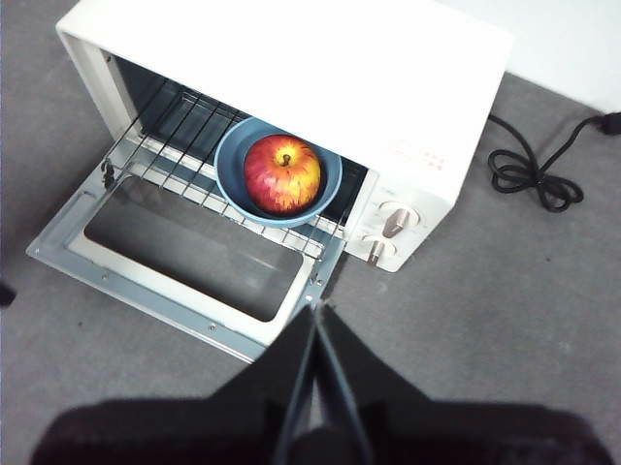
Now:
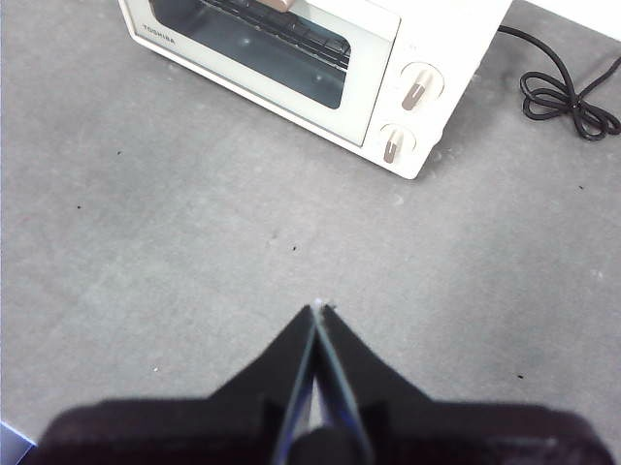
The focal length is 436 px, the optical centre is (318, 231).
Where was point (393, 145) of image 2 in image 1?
[375, 256]
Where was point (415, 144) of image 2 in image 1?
[396, 251]
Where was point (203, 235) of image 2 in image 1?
[201, 342]
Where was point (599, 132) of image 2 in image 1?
[562, 202]
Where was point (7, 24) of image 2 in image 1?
out of view
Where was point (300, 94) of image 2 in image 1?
hidden
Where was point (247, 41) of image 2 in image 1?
hidden
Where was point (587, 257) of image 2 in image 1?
[555, 330]
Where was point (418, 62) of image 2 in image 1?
[395, 202]
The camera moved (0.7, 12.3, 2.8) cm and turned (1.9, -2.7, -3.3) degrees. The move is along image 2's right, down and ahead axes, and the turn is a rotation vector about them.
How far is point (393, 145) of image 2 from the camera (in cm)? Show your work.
Match in image 1: (375, 256)
Lens distortion: small
With the camera's turn undone = (375, 256) rotated by (-1.9, 2.7, 3.3) degrees = (394, 275)
Disparity in y = 275 - 145 = 130 px
Pixels from centre = 275 - 231 = 44 px
Depth = (focal length * move down - pixels from centre * move ahead) / disparity = (436 * 12.3 - 44 * 2.8) / 130 = (5362.8 - 123.2) / 130 = 5239.6 / 130 = 40.3 cm
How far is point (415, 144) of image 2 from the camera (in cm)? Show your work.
Match in image 1: (396, 251)
Lens distortion: small
With the camera's turn undone = (396, 251) rotated by (-1.9, 2.7, 3.3) degrees = (416, 271)
Disparity in y = 271 - 144 = 127 px
Pixels from centre = 271 - 231 = 40 px
Depth = (focal length * move down - pixels from centre * move ahead) / disparity = (436 * 12.3 - 40 * 2.8) / 127 = (5362.8 - 112) / 127 = 5250.8 / 127 = 41.3 cm
